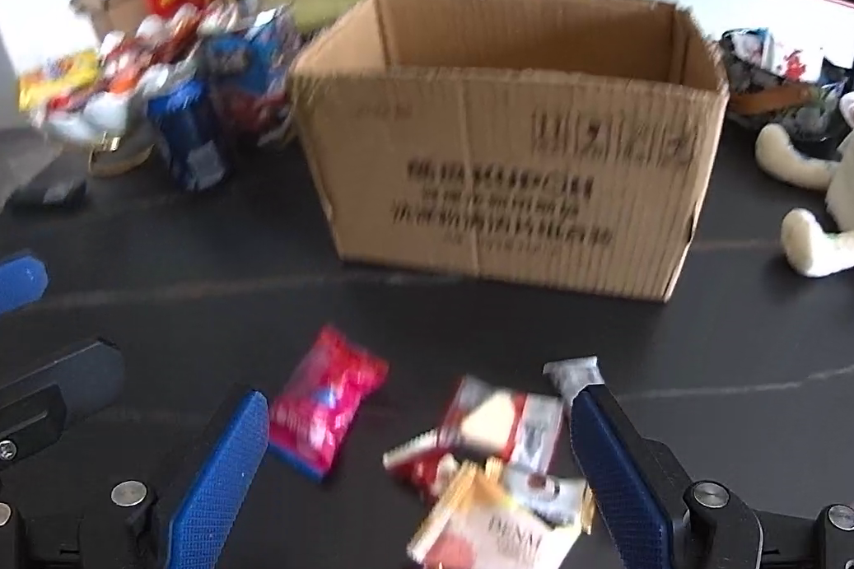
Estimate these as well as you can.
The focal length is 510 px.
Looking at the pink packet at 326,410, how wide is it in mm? 43
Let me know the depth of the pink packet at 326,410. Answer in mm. 255
